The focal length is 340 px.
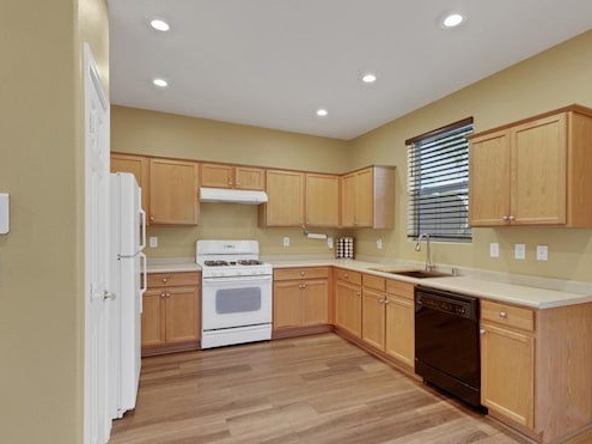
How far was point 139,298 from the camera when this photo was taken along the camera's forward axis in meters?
2.79

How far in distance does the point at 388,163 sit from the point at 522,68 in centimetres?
188

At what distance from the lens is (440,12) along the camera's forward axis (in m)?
2.18

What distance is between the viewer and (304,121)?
4459 millimetres

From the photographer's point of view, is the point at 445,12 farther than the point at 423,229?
No

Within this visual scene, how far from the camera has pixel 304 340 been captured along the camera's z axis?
163 inches

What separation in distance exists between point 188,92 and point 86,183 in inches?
96.8

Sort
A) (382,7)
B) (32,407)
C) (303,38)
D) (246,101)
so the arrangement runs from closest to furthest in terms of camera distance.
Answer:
(32,407)
(382,7)
(303,38)
(246,101)

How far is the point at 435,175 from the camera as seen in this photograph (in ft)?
12.0

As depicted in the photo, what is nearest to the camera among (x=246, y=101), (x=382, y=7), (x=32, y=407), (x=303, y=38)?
(x=32, y=407)

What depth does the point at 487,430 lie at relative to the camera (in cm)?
217

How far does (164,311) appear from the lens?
3.67 meters

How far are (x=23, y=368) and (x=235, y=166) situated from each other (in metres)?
3.33

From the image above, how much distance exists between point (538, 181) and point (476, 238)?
903mm

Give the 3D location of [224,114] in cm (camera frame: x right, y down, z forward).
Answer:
(-86, -131, 426)

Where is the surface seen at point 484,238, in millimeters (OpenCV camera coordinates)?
(1735, 155, 2989)

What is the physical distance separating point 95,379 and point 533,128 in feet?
10.5

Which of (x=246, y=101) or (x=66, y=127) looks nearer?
(x=66, y=127)

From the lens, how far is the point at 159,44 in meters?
2.73

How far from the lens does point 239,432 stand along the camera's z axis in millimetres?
2239

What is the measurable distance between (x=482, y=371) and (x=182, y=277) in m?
2.99

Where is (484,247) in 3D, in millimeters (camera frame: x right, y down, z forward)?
(1733, 231, 2984)

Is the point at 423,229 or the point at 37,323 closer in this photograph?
the point at 37,323
